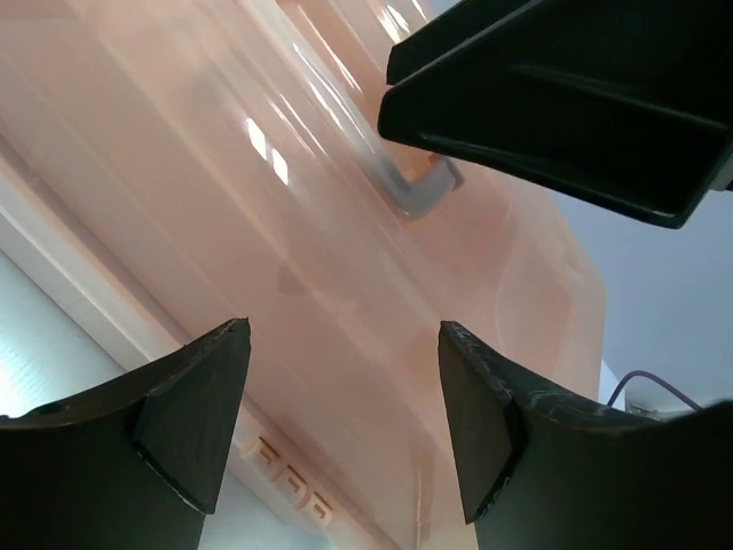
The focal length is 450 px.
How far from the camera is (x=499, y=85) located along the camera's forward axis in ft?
0.36

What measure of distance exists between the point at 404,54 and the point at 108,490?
155 millimetres

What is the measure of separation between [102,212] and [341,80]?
105 mm

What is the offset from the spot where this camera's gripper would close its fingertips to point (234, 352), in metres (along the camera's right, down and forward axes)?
(-0.031, 0.005, -0.016)

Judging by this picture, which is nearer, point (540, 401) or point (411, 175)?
point (540, 401)

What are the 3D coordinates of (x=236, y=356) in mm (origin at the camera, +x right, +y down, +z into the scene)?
(-37, 24, 137)

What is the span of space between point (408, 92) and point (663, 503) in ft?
0.33

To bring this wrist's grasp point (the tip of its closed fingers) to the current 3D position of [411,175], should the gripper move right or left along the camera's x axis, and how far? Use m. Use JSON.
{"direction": "right", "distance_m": 0.028}

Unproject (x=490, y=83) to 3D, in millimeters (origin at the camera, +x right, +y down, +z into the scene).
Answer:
(33, -48, 109)

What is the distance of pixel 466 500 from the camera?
110mm

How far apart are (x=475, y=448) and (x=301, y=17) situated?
0.533ft

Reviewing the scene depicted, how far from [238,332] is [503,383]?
0.270 ft

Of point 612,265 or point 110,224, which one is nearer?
point 110,224

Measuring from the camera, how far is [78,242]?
18.0cm

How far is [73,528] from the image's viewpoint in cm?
6.5

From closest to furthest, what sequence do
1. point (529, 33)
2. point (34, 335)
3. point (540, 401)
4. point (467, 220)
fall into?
1. point (540, 401)
2. point (529, 33)
3. point (467, 220)
4. point (34, 335)

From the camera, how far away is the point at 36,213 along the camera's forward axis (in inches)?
6.88

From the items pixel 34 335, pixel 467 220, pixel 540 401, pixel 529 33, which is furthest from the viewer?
pixel 34 335

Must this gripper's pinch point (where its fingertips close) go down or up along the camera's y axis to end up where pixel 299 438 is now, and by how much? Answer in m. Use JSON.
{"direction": "down", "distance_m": 0.054}

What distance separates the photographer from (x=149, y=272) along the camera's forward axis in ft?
0.58

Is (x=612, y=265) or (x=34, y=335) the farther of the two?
(x=612, y=265)

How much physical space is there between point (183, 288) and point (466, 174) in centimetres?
13.7

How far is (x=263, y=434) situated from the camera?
20.0 cm

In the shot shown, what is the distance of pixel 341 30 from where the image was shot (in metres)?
0.19

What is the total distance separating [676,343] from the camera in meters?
0.73

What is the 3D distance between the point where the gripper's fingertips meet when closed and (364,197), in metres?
0.05

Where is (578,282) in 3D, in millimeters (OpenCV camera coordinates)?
(134, 2, 271)
